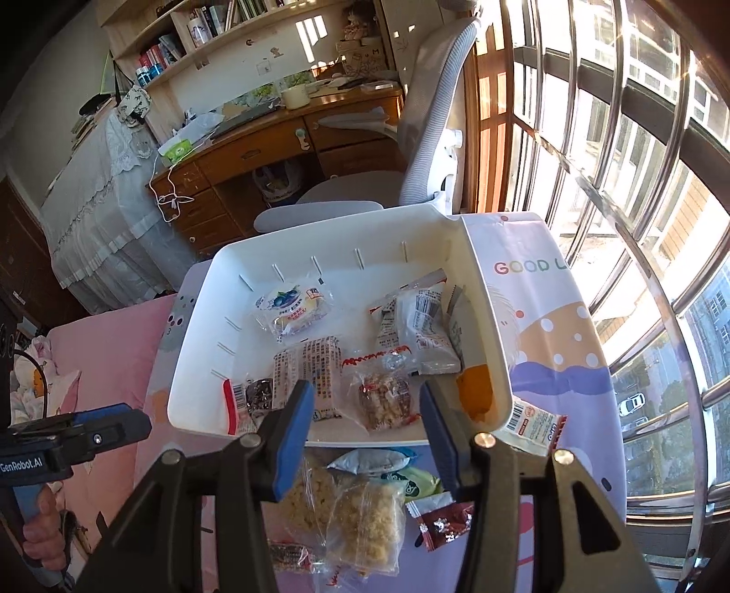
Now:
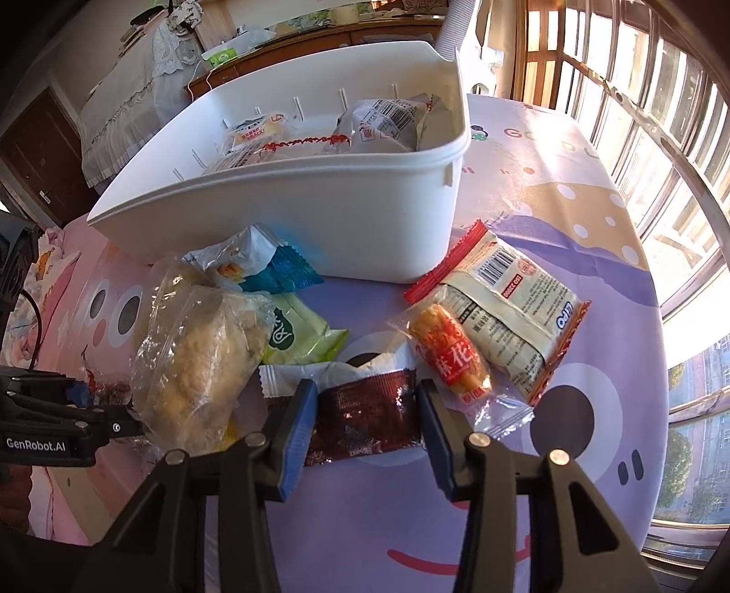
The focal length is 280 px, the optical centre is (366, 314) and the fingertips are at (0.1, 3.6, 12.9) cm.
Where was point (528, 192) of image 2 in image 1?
[522, 338]
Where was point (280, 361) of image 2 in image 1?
[415, 499]
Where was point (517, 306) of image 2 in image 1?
[527, 437]
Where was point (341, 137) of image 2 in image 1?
[403, 348]
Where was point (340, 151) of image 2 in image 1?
[406, 363]
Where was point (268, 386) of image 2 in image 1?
[414, 512]
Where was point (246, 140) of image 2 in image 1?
[291, 320]
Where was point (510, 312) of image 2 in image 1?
[524, 442]
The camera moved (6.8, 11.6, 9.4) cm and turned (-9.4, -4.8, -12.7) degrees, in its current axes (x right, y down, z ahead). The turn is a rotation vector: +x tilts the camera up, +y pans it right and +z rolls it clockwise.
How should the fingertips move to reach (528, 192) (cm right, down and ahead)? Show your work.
Match in image 1: (522, 338)
Lens distortion: too large to triangulate
Estimated depth ≈ 17.1 cm
Right of the camera ≈ 12.2 cm
Down from the camera ≈ -9.2 cm
From the fingertips = (right, down, depth) - fingertips = (12.2, -9.2, 17.1) - (0.1, 3.6, 12.9) = (12.1, -12.8, 4.2) cm
Between the fingers? no
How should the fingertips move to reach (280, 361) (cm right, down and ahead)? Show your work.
Match in image 1: (415, 499)
Lens distortion: noticeable, but triangulation still works here
Without the rotation = (415, 499) rotated by (9.4, 4.8, 12.7) degrees = (400, 449)
Parallax in x = 400 - 280 = 120 px
Pixels from centre = 400 - 366 = 34 px
Depth = (focal length * move right - pixels from centre * move ahead) / parallax = (280 * 6.8 - 34 * 9.4) / 120 = (1904 - 319.6) / 120 = 1584.4 / 120 = 13.2 cm
Right of the camera ≈ -4.2 cm
Down from the camera ≈ 2.3 cm
From the fingertips = (right, down, depth) - fingertips = (-4.2, 2.3, 13.2) - (0.1, 3.6, 12.9) = (-4.3, -1.3, 0.3) cm
Between the fingers? maybe
